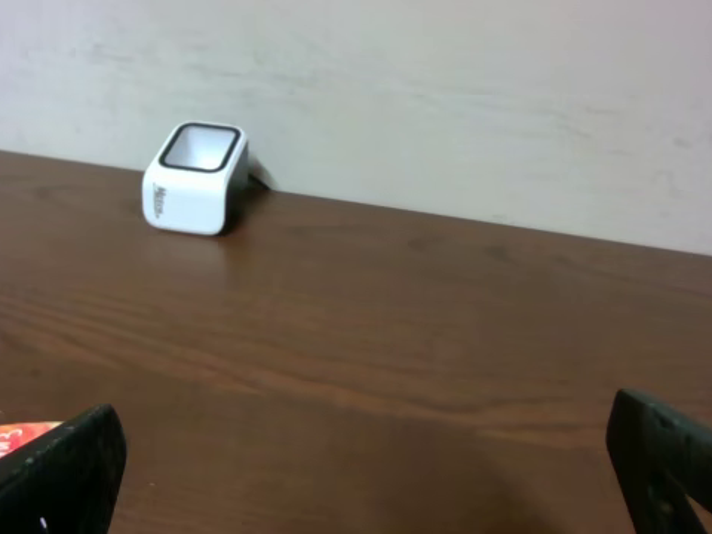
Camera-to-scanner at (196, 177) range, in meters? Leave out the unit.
0.476
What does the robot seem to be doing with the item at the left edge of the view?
Possibly reaching for or moving it
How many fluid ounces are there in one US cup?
8 fluid ounces
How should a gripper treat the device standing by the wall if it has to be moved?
Grip it gently by its sides, keep off its top window, and avoid tugging any cable behind it.
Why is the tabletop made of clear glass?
It isn't clear glass; the tabletop is brown with a wood-grain look.
